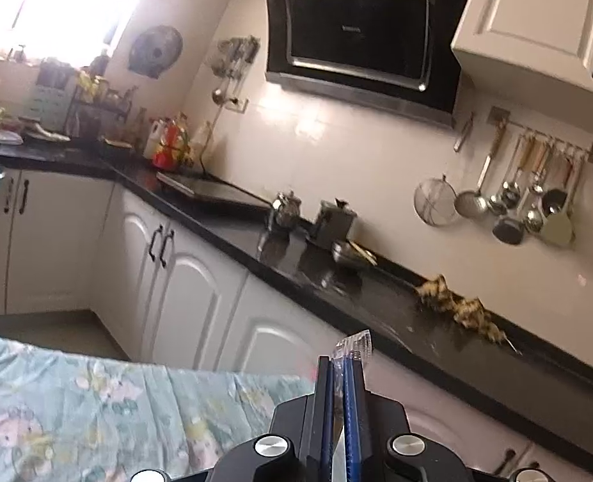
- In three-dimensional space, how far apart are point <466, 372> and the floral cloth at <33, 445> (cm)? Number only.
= 77
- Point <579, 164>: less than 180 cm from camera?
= Yes.
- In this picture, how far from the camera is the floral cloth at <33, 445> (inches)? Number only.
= 15
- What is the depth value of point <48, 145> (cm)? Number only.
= 140
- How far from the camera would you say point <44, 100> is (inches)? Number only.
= 60
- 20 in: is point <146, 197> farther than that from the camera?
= Yes.
